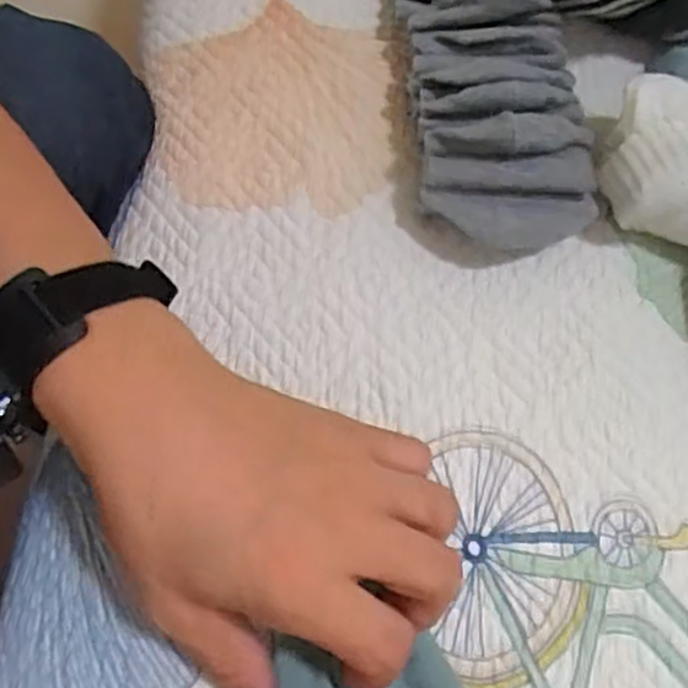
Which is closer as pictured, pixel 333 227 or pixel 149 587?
pixel 149 587

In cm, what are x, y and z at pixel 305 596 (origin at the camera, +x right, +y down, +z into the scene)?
(-1.4, 9.0, 29.7)

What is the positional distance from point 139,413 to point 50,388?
0.036 metres

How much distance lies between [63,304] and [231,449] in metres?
0.085

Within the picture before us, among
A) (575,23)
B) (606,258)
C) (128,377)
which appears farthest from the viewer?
(575,23)

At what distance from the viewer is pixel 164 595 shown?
1.034ft

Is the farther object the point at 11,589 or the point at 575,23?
the point at 575,23

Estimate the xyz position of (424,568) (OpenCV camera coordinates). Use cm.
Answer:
(3.1, 8.7, 32.2)

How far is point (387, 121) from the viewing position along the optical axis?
0.447 meters

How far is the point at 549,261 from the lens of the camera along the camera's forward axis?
42.5 cm

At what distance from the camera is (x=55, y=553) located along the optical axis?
15.10 inches

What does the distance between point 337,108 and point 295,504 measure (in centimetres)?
24.3

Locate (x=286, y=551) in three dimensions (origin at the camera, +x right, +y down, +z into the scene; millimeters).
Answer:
(-21, 75, 299)

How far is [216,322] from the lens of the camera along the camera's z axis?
41.7 centimetres

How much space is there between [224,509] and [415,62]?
0.876 feet

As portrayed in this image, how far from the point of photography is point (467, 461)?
0.389 metres

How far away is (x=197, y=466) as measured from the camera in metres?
0.300

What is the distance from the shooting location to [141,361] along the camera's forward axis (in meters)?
0.310

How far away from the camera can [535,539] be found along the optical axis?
0.379m

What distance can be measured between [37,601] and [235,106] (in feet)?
0.911

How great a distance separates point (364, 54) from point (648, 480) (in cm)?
28.4

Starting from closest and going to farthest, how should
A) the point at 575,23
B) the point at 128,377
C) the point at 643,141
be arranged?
the point at 128,377 → the point at 643,141 → the point at 575,23
